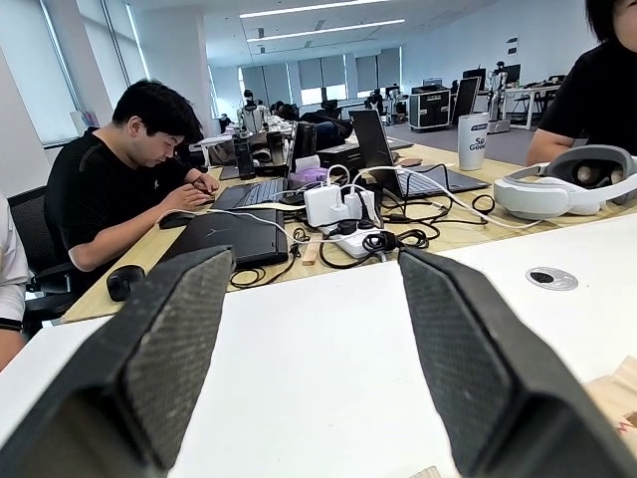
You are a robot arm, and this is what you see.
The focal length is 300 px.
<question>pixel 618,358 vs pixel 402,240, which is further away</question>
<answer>Pixel 402,240</answer>
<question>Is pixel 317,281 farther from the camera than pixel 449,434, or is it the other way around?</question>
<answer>Pixel 317,281</answer>
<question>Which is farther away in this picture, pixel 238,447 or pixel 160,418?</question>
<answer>Pixel 238,447</answer>
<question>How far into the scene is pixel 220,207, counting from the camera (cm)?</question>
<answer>99 cm</answer>
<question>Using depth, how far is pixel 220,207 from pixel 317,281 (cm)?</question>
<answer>61 cm</answer>
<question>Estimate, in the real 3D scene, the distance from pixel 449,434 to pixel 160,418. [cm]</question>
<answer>6 cm</answer>
